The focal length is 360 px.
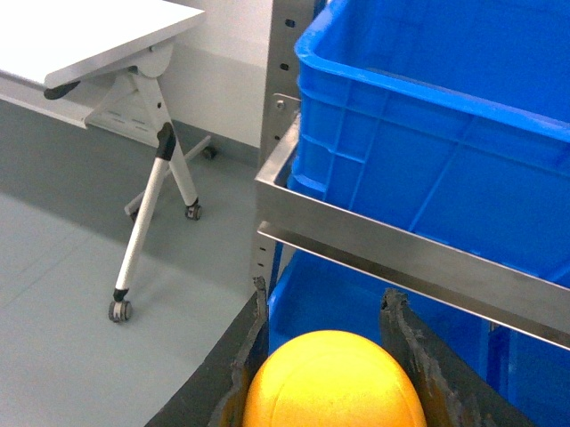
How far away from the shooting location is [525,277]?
0.339m

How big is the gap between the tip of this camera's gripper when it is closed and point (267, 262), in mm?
618

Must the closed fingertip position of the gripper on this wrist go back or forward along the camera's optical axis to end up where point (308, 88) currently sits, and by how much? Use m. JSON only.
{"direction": "forward", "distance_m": 0.186}

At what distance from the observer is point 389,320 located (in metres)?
0.089

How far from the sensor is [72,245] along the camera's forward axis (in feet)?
3.932

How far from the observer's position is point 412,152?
30.2 centimetres

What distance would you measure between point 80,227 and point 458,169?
1303mm

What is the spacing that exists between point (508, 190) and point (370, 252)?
0.482ft

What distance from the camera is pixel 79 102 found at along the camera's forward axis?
80.4cm

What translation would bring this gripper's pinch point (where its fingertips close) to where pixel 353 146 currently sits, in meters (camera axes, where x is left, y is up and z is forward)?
(-0.045, 0.089, 0.209)

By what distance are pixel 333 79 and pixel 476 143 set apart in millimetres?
123

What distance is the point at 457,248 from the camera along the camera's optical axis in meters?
0.371

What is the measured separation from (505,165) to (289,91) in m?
0.267

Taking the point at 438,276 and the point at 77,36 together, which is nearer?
the point at 438,276

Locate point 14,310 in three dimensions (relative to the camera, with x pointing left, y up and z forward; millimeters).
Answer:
(799, -255, 1027)

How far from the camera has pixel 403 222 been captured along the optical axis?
0.358 m

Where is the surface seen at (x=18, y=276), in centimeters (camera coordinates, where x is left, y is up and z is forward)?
(84.5, -16.8, 109.9)

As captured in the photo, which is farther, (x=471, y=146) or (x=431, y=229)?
(x=431, y=229)

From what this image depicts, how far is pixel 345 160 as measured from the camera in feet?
1.065

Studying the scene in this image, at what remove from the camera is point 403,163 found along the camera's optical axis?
311mm

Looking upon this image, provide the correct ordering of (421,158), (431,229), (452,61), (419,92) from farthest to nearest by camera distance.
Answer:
1. (452,61)
2. (431,229)
3. (421,158)
4. (419,92)

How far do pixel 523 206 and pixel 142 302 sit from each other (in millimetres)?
1054

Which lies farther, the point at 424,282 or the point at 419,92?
the point at 424,282

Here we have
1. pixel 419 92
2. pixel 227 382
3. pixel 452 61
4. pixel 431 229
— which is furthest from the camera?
pixel 452 61

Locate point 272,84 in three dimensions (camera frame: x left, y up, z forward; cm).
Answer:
(2.3, 17.6, 45.1)

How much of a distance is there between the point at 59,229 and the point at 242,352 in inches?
55.54

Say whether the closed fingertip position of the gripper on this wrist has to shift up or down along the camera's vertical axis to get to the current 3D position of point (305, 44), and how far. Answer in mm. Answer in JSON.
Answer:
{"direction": "up", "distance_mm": 164}
